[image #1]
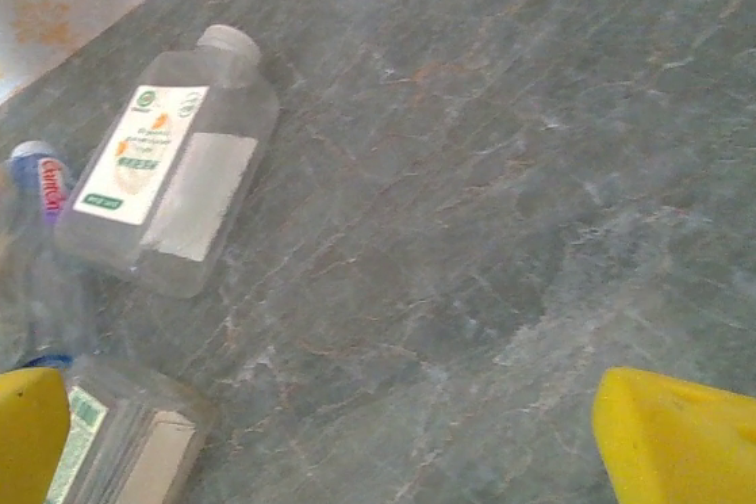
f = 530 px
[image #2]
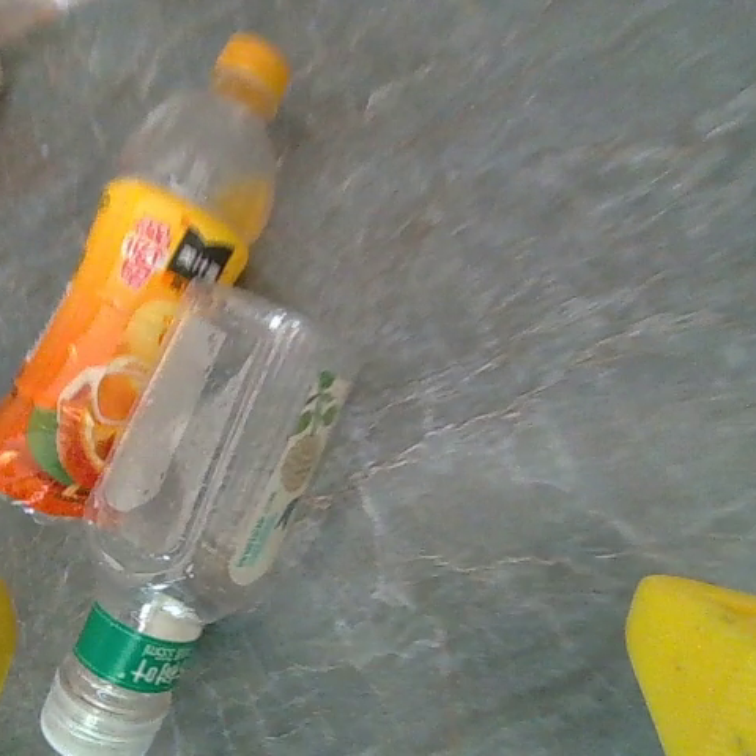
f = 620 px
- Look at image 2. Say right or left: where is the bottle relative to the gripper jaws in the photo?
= left
